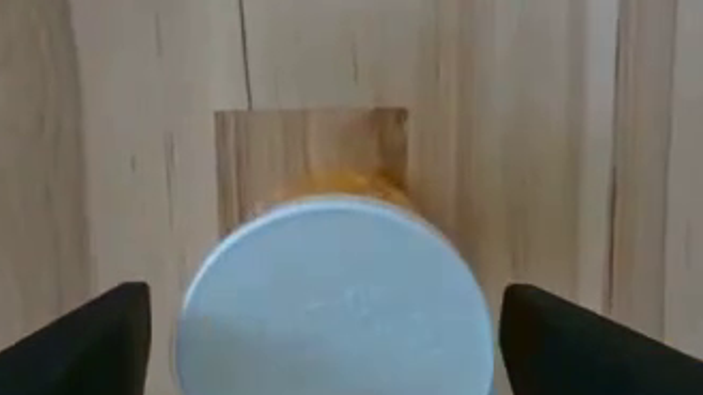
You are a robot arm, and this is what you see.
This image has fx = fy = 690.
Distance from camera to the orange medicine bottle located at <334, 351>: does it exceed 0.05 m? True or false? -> true
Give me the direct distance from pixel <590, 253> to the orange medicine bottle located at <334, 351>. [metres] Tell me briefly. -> About 0.088 m, straight-line.
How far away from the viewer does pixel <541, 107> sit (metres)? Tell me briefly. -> It's roughly 0.162 m from the lens.
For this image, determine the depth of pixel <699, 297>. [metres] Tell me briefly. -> Close to 0.169 m.
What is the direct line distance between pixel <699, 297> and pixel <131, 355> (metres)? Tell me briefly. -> About 0.134 m, straight-line.
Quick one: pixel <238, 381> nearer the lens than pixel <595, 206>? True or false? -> true
